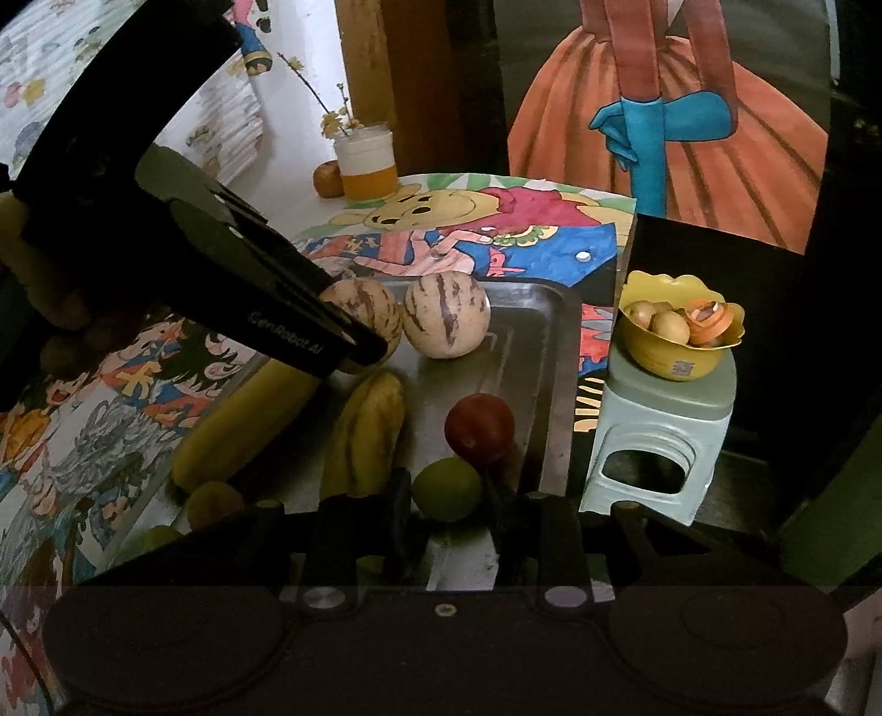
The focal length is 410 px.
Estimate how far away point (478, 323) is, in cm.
23.1
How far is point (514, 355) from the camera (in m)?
0.237
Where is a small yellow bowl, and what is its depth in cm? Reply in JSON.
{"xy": [672, 361], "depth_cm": 52.6}
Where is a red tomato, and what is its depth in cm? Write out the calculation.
Location: (479, 426)
Endpoints: (452, 408), (509, 447)
Size in pixels = sqrt((509 - 452)^2 + (447 - 408)^2) = 69 px
Real size: about 2.9 cm
Distance = focal length * real size / size in pixels = 410 * 2.9 / 69 = 17.2 cm
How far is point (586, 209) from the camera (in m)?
0.426
